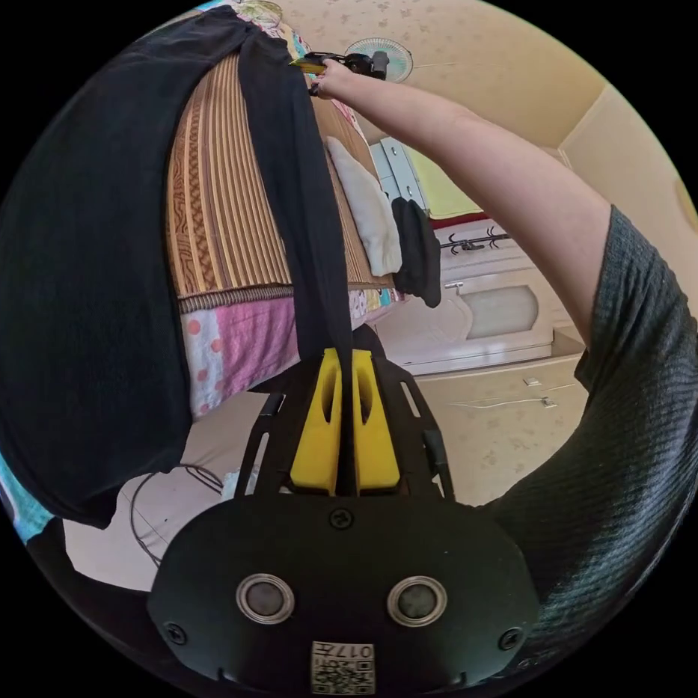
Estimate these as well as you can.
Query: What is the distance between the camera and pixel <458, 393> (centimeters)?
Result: Its depth is about 123.1 cm.
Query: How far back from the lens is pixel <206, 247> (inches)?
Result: Maybe 4.9 in.
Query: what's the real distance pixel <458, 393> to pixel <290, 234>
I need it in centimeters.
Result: They're about 134.2 cm apart.
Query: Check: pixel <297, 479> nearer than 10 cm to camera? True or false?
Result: True
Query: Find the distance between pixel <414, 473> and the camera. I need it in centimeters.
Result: 6.1 cm, roughly.
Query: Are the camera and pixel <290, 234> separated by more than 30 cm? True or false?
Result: False
